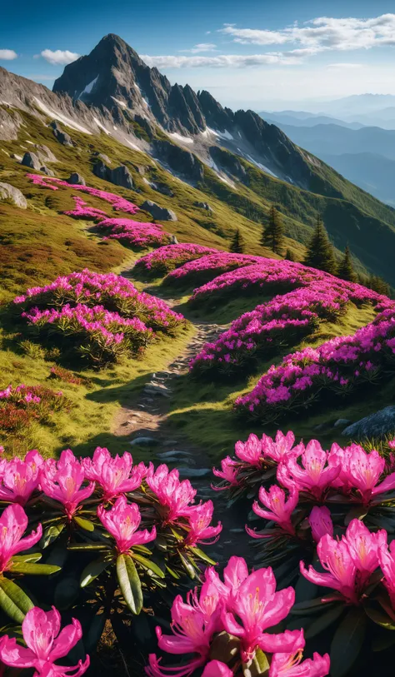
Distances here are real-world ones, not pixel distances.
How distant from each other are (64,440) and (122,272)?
843 inches

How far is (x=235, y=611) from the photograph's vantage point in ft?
5.64

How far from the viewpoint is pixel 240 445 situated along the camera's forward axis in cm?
403

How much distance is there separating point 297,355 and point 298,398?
6.78 feet

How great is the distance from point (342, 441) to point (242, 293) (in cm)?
1579

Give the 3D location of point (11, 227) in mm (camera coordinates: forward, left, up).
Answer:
(27328, 13147, 7823)

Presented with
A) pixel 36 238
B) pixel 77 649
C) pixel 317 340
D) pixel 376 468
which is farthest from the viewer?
pixel 36 238

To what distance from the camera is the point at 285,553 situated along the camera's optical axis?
105 inches

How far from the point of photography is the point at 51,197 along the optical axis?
51031 mm

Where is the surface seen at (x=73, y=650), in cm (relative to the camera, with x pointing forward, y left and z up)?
(184, 59, -149)

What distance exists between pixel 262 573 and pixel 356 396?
7122mm

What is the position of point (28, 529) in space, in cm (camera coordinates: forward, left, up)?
(241, 105, -119)

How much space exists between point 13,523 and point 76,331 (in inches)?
432

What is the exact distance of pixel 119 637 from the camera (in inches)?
85.7

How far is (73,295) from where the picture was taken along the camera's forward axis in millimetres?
14398

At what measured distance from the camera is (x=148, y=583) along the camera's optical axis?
2516mm

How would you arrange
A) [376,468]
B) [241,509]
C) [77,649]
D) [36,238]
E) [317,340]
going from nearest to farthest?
[77,649] → [376,468] → [241,509] → [317,340] → [36,238]

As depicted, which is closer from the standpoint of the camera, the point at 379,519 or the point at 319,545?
the point at 319,545

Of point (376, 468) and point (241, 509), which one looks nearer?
point (376, 468)

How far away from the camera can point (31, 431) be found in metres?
7.86

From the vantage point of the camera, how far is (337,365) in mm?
8977

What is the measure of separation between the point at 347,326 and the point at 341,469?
1398 centimetres

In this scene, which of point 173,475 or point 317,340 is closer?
point 173,475
